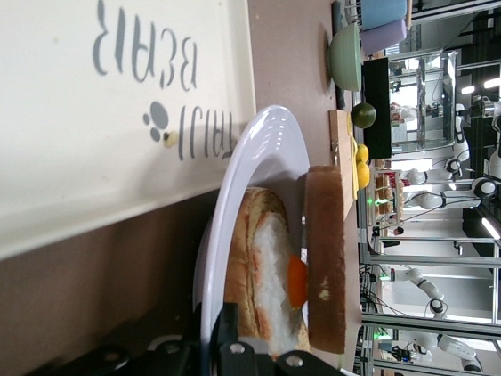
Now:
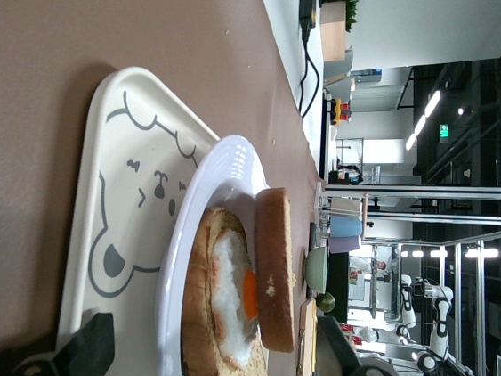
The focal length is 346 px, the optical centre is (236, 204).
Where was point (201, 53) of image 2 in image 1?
out of view
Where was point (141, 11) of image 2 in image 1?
out of view
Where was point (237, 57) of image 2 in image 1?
out of view
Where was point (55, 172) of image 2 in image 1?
out of view
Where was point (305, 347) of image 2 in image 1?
[341, 163]
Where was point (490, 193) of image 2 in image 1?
out of view
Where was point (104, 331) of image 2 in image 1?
on the gripper
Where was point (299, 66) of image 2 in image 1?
out of view
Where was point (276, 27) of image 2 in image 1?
out of view
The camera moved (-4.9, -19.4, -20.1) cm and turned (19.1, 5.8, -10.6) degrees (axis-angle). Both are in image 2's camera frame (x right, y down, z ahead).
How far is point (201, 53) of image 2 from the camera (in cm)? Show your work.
Match in image 1: out of view, so can't triangulate
Depth by eye ≈ 26.8 cm
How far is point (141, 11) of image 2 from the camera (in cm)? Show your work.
Match in image 1: out of view, so can't triangulate
Depth by eye ≈ 19.0 cm
